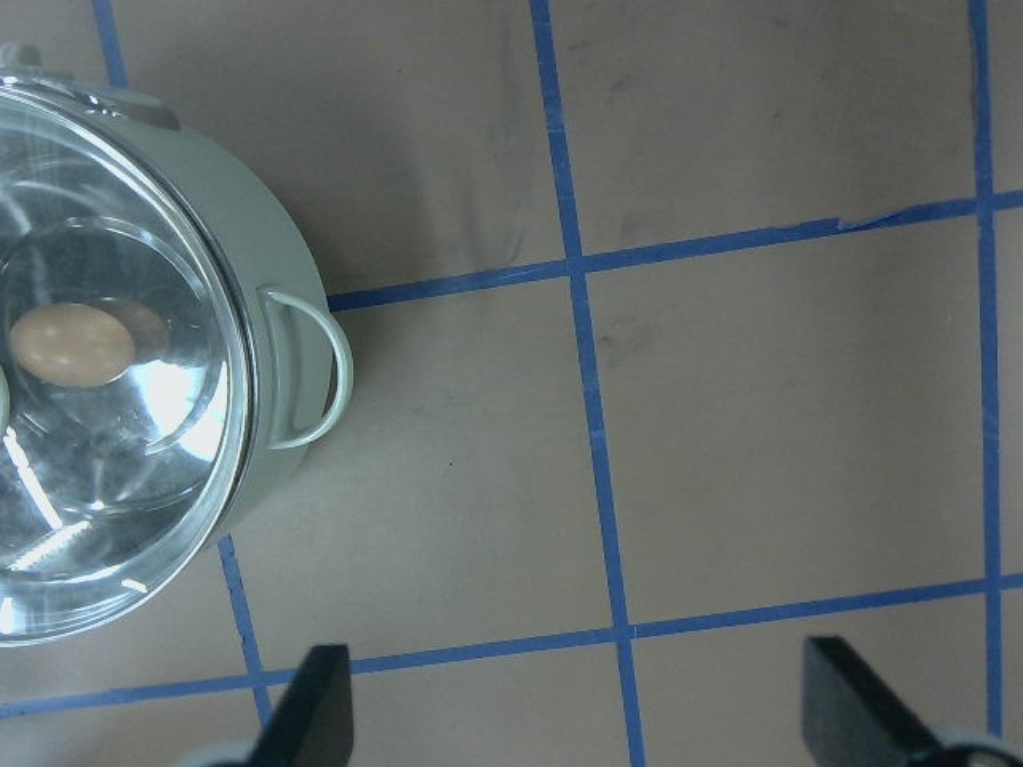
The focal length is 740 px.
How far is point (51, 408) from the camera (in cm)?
39.4
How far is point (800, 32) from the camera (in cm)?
40.5
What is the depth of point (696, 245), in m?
0.43
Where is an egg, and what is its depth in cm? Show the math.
Pixel: (69, 344)
Endpoints: (71, 304), (71, 387)
Apparent size = 387 − 304 = 83 px
True size ≈ 4.3 cm
Distance = focal length × true size ÷ apparent size = 740 × 4.3 ÷ 83 = 38.3 cm
